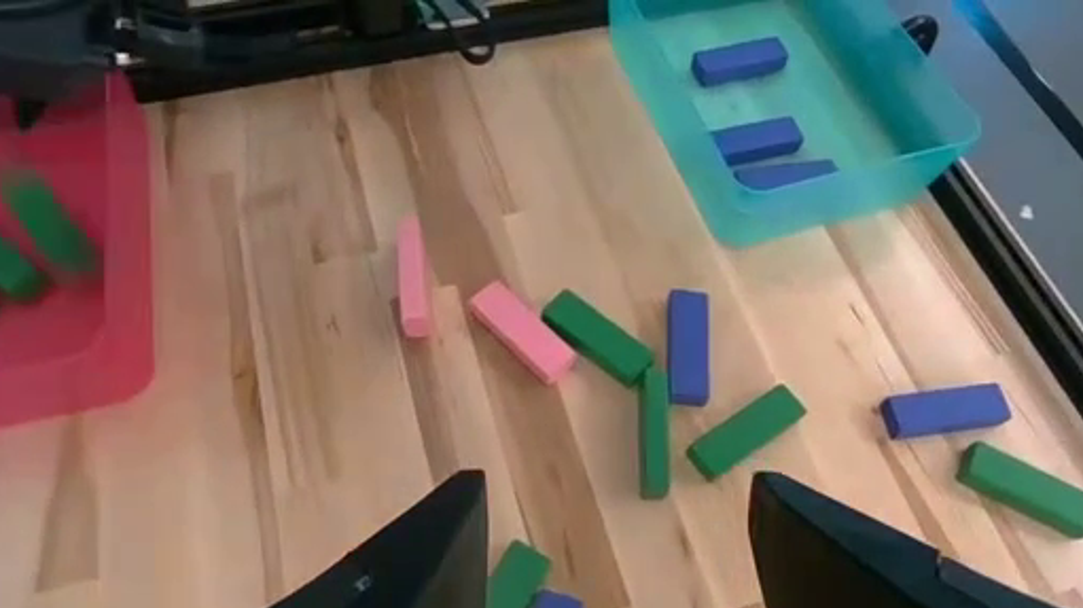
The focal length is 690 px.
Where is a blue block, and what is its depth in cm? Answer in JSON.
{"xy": [939, 412], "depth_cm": 42.2}
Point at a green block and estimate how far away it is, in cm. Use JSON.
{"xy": [997, 475], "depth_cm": 40.5}
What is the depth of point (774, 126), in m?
0.516
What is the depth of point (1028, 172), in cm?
180.1
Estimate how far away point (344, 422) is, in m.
0.411
